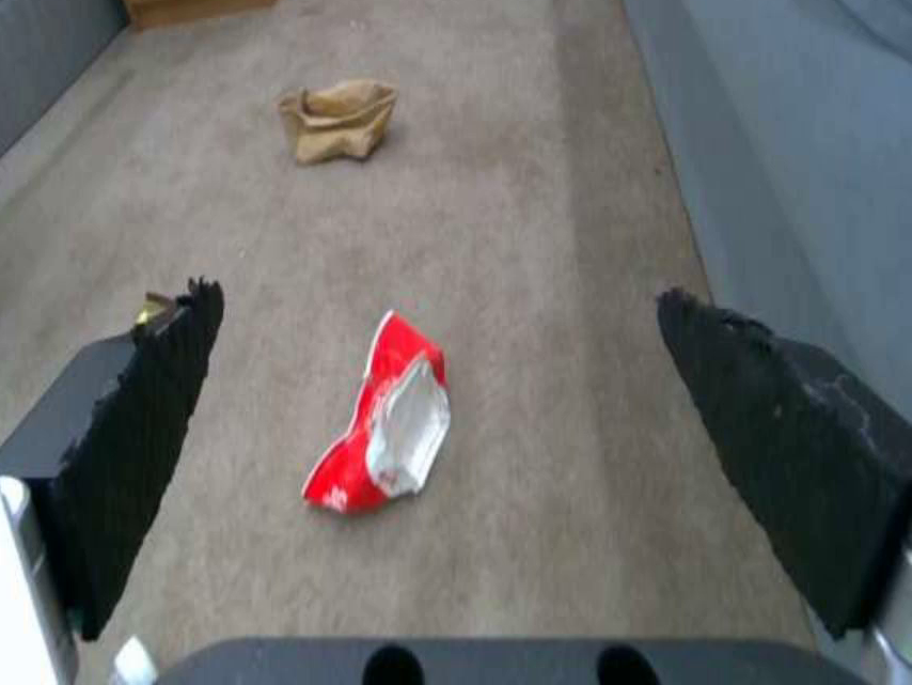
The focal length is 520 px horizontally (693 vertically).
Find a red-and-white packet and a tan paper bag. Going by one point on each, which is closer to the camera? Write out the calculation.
Red-and-white packet: pixel (379, 462), depth ~ 42.7 cm
Tan paper bag: pixel (333, 122), depth ~ 80.3 cm
Depths: 42.7 < 80.3
Closer to the camera: red-and-white packet
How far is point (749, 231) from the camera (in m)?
0.378
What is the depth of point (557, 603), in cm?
39.4
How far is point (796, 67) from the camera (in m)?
0.275
